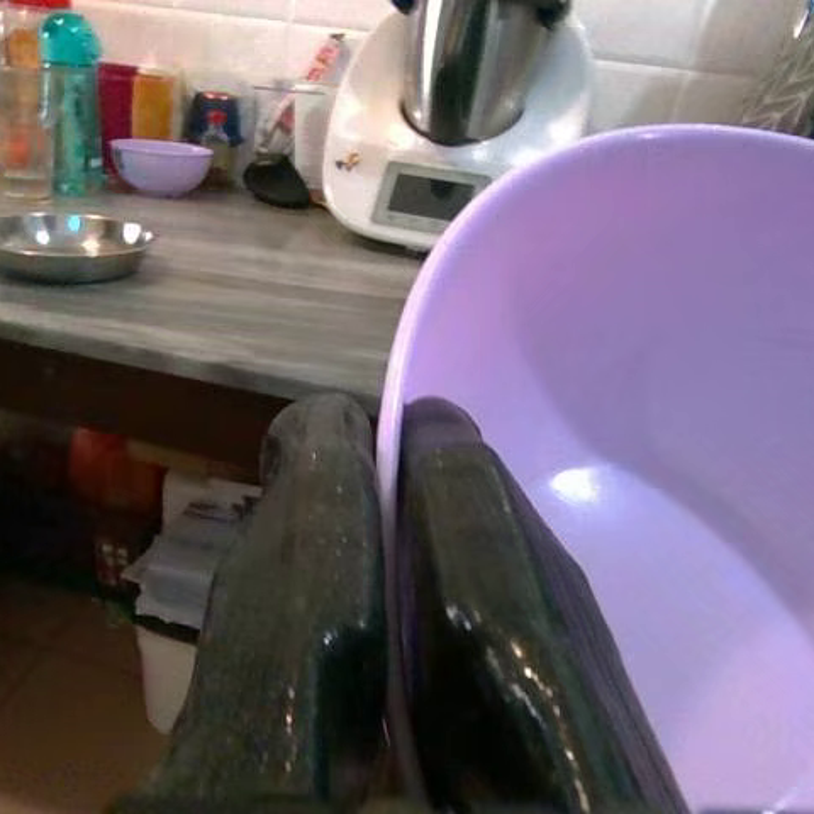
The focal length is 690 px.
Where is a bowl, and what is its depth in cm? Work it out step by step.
Location: (160, 168)
Endpoints: (116, 167), (209, 167)
Size in the image = 209 - 116 = 93 px
Real size ≈ 12.3 cm
Distance = focal length * real size / size in the image = 690 * 12.3 / 93 = 91.3 cm
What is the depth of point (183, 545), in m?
0.96
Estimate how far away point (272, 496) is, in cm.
7.1
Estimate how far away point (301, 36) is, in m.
1.01
